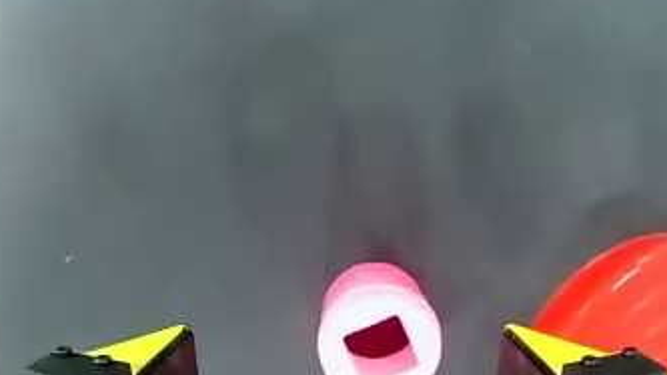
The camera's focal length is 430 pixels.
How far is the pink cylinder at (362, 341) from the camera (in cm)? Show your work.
Real size ≈ 3.2 cm
Edges: (321, 362), (429, 308)
Size in the image = √((429 − 321)² + (362 − 308)²) = 121 px
Distance from the camera = focal length × real size ÷ size in the image = 430 × 3.2 ÷ 121 = 11.4 cm
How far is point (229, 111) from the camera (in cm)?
16.7
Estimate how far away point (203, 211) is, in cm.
16.3
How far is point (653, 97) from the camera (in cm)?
16.7
